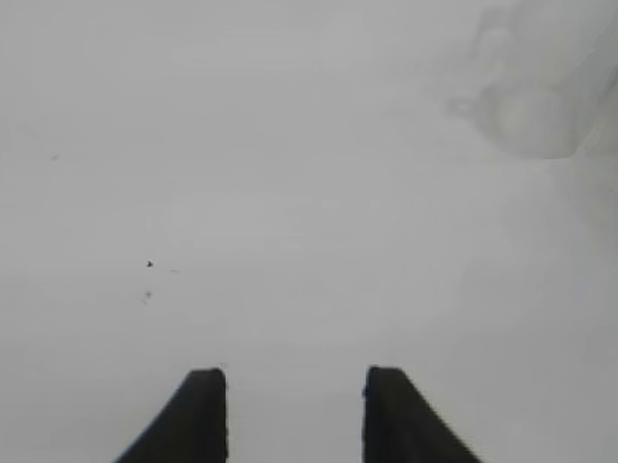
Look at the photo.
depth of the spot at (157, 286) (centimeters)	41.8
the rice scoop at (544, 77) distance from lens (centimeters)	49.6
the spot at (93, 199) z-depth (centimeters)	45.6
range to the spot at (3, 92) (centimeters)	51.5
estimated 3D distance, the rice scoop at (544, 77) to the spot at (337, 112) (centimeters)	13.5
